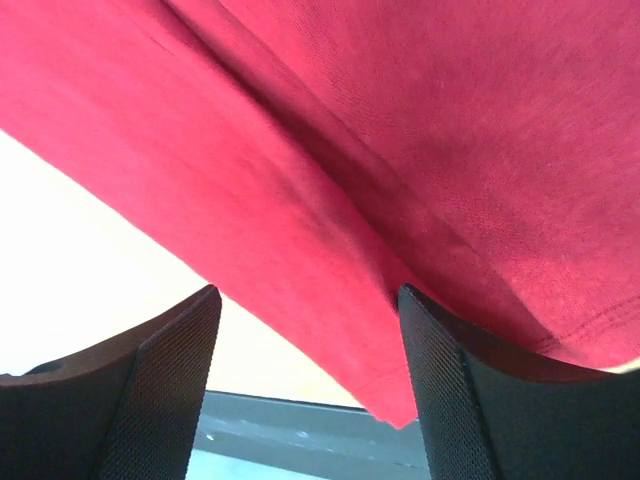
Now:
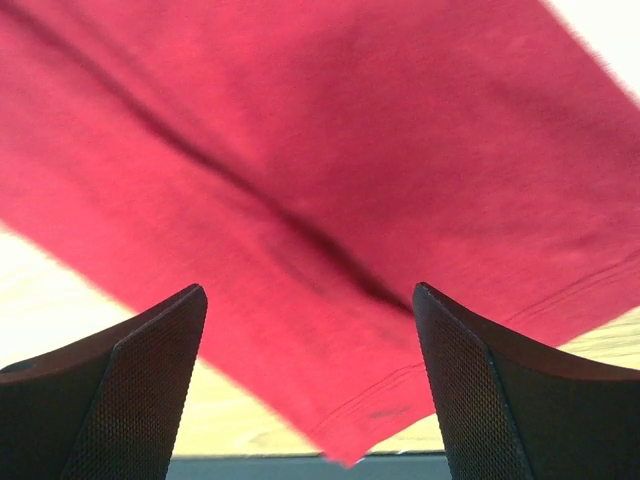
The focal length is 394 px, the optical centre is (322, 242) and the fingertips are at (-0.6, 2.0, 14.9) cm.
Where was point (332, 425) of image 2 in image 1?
[381, 387]
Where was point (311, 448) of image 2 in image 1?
[358, 403]
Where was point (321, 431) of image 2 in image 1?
[369, 391]
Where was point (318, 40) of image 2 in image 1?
out of view
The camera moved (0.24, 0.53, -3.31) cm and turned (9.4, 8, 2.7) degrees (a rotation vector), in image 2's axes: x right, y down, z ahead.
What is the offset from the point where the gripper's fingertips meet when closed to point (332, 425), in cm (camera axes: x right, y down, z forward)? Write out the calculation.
Same point in image 1: (381, 387)
Lens distortion: small
With the camera's turn undone = (381, 387) rotated by (-9.4, -8, -2.7) degrees = (337, 461)
Disparity in y = 461 - 425 = 36 px
Pixels from centre = 461 - 242 = 219 px
Depth = (focal length · move down - pixels from centre · move ahead) / disparity = (394 · 0.53 - 219 · (-3.31)) / 36 = (208.82 - (-724.89)) / 36 = 933.71 / 36 = 25.9 cm
Right of the camera ≈ 0.6 cm
Down from the camera ≈ 12.2 cm
From the fingertips = (right, down, depth) - fingertips = (0.6, 12.2, 25.9) - (-0.6, 2.0, 14.9) = (1.2, 10.2, 11.0) cm
Is that point where the fingertips would close? no
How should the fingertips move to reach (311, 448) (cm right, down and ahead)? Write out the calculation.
Same point in image 1: (358, 403)
Lens distortion: small
With the camera's turn undone = (358, 403) rotated by (-9.4, -8, -2.7) degrees = (313, 483)
Disparity in y = 483 - 448 = 35 px
Pixels from centre = 483 - 242 = 241 px
Depth = (focal length · move down - pixels from centre · move ahead) / disparity = (394 · 0.53 - 241 · (-3.31)) / 35 = (208.82 - (-797.71)) / 35 = 1006.53 / 35 = 28.8 cm
Right of the camera ≈ -0.8 cm
Down from the camera ≈ 15.2 cm
From the fingertips = (right, down, depth) - fingertips = (-0.8, 15.2, 28.8) - (-0.6, 2.0, 14.9) = (-0.2, 13.2, 13.9) cm
Is that point where the fingertips would close? no
